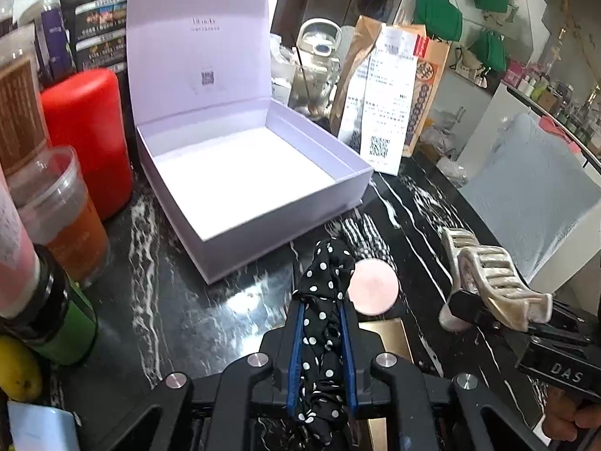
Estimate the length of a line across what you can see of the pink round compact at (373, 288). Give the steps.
Real size ≈ 5.1 cm
Opposite edges: (365, 315), (382, 261)
Apparent size = sqrt((382 - 365)^2 + (315 - 261)^2) = 57 px
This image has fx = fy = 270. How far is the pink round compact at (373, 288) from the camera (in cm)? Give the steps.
Depth = focal length * real size / apparent size = 270 * 5.1 / 57 = 24.2 cm
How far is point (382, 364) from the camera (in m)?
0.076
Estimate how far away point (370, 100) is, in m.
0.373
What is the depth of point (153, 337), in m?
0.180
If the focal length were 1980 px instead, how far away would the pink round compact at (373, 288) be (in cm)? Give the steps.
Depth = focal length * real size / apparent size = 1980 * 5.1 / 57 = 177.2 cm
